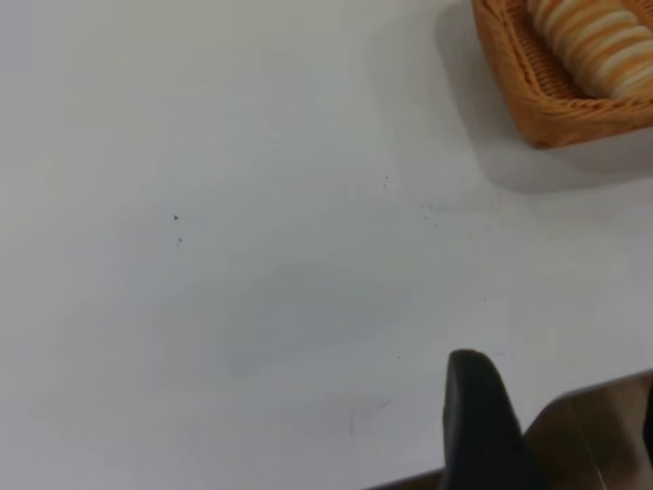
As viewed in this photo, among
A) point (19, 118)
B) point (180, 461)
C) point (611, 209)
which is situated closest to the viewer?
point (180, 461)

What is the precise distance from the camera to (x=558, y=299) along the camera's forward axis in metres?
0.44

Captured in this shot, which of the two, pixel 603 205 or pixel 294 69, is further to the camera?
pixel 294 69

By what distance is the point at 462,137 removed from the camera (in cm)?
50.2

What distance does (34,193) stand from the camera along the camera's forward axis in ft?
1.66

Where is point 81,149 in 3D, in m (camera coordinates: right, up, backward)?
(-0.208, 0.085, -0.520)

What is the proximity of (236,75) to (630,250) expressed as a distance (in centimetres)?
34.6

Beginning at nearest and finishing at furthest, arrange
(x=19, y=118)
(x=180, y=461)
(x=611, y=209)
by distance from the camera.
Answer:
(x=180, y=461) < (x=611, y=209) < (x=19, y=118)

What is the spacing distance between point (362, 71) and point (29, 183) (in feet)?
0.95

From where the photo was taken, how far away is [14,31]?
1.907 ft

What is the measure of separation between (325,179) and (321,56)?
125 mm

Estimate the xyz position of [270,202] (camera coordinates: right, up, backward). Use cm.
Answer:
(-4.9, 3.9, -48.8)

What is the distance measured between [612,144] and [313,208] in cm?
23.8

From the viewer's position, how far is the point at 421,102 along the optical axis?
1.704 ft

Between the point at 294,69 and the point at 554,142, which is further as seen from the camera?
the point at 294,69

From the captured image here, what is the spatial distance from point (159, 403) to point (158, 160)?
7.80 inches

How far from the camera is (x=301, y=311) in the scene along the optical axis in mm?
448

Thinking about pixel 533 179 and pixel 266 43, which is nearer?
pixel 533 179

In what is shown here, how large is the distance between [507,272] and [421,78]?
0.19 m

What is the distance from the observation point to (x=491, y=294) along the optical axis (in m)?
0.45

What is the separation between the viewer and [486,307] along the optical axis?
441mm

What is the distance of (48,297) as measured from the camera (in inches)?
18.31

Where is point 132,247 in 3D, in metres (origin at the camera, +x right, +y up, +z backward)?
(-0.153, 0.004, -0.479)
